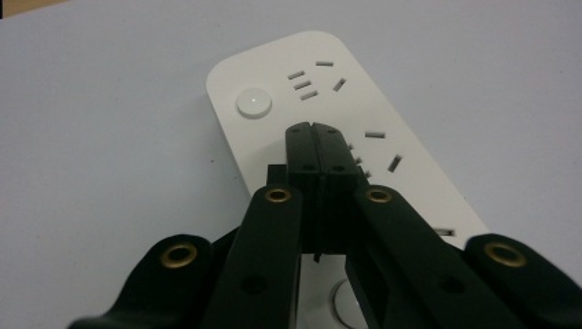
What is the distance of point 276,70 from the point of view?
0.444ft

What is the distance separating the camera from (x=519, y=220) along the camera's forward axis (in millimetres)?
130

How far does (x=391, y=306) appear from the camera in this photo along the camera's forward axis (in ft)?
0.191

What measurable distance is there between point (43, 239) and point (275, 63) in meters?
0.135

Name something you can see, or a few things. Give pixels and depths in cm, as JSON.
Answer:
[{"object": "white plastic power strip", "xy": [330, 89], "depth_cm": 12.8}]

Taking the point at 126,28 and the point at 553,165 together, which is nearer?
the point at 553,165

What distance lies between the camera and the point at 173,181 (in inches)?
5.79

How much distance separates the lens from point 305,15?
201mm

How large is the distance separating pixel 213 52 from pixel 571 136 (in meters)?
0.202

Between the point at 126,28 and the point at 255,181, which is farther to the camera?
the point at 126,28

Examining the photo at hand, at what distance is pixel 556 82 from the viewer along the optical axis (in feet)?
0.538

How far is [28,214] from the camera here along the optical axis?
0.142m

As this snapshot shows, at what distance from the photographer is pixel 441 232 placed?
98mm

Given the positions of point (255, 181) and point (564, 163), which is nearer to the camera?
point (255, 181)

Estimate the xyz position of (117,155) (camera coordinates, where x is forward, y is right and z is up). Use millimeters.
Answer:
(156, -91, 4)

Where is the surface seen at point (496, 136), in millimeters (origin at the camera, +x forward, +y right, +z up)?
(150, 105, 14)

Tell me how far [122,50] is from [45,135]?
0.233 ft

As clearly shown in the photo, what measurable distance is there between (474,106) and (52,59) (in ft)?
0.852
